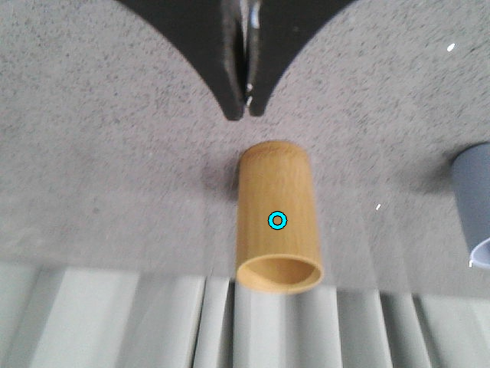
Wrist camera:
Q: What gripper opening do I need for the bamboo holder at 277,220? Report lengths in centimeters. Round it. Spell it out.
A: eight centimetres
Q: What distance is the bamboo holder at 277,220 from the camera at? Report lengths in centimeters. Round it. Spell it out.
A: thirty-three centimetres
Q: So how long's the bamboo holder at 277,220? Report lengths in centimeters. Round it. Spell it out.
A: fifteen centimetres
